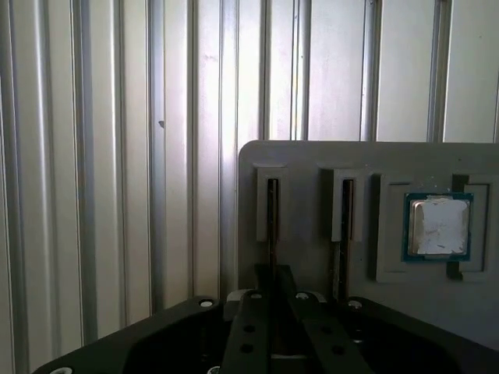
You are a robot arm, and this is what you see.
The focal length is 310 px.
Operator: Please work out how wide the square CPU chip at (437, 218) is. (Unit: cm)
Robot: 3.5 cm
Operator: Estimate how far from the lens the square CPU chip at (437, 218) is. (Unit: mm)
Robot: That's 158 mm.
